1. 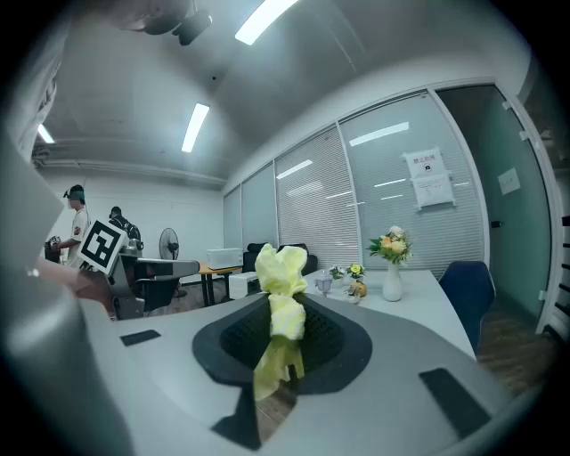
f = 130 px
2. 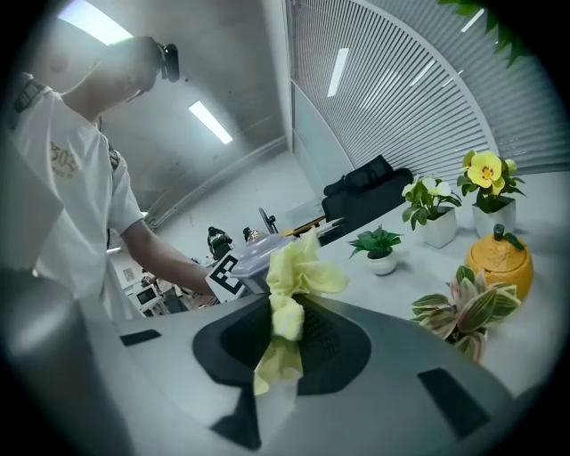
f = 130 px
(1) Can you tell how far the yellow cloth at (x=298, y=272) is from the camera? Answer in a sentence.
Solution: By my estimate, the yellow cloth at (x=298, y=272) is 102mm from the camera.
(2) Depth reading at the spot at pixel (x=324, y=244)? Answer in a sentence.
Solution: From the viewpoint of this photo, the spot at pixel (x=324, y=244) is 1082mm away.
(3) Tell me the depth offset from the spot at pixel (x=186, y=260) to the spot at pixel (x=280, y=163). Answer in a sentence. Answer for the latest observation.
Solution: Along the depth axis, the spot at pixel (x=280, y=163) lies beyond the spot at pixel (x=186, y=260) by 3156mm.
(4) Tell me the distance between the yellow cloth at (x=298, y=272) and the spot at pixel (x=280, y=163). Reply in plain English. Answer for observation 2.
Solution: Straight-line distance, the yellow cloth at (x=298, y=272) to the spot at pixel (x=280, y=163): 3719mm.
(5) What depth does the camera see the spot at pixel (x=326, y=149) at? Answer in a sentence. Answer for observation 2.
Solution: The camera sees the spot at pixel (x=326, y=149) at a depth of 1534mm.
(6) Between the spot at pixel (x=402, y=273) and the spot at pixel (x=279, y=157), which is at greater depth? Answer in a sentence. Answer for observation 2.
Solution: For the spot at pixel (x=402, y=273) versus the spot at pixel (x=279, y=157), the deeper object is the spot at pixel (x=279, y=157).
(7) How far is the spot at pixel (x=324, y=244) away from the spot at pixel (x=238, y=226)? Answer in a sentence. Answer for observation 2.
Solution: Taking depth into account, the spot at pixel (x=324, y=244) and the spot at pixel (x=238, y=226) are 2982mm apart.
